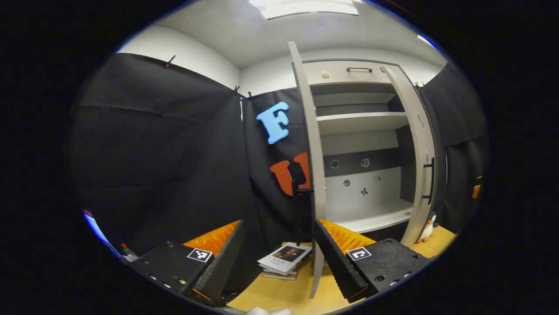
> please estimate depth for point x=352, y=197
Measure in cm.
62.3 centimetres
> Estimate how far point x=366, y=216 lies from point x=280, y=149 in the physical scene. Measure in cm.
77.4 centimetres
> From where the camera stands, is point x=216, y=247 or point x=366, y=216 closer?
Point x=216, y=247
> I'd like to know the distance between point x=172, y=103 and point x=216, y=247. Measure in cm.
76.6 centimetres
